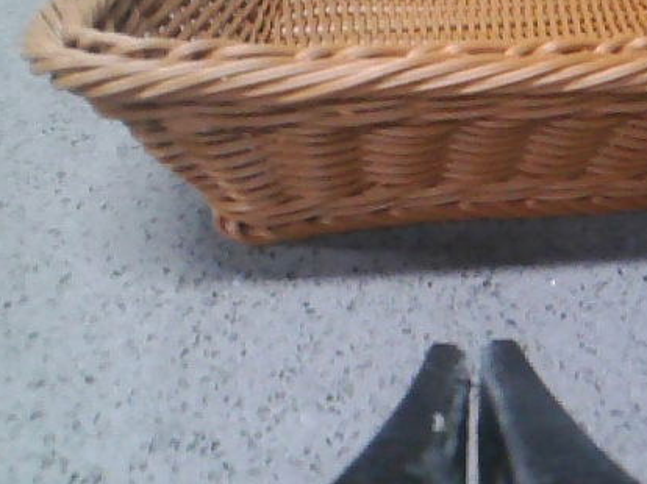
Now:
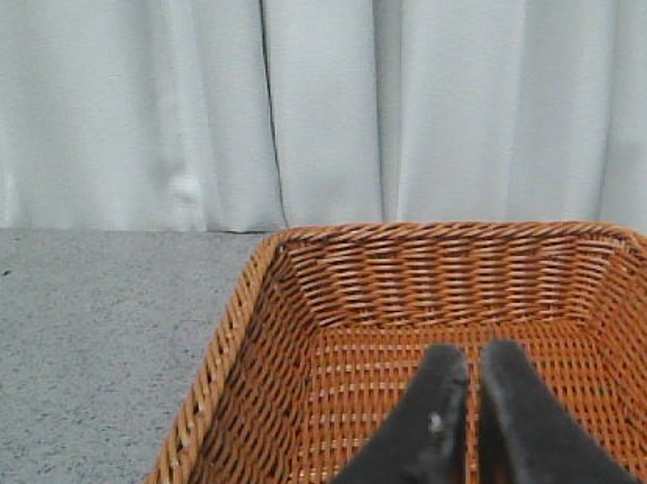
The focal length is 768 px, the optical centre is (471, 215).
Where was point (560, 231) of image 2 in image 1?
out of view
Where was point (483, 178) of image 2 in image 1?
out of view
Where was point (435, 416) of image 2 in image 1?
on the gripper
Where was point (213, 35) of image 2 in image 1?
out of view
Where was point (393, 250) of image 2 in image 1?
out of view
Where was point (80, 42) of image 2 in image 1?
out of view
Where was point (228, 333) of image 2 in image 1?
out of view
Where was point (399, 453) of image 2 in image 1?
on the gripper
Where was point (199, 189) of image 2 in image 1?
out of view
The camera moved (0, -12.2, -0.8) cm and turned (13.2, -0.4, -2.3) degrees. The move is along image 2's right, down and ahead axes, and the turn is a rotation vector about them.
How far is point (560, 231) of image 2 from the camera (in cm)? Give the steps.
Match in image 1: out of view, so can't triangulate
Depth ≈ 48.9 cm
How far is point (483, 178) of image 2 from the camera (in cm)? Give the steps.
Match in image 1: out of view, so can't triangulate
Depth ≈ 62.8 cm
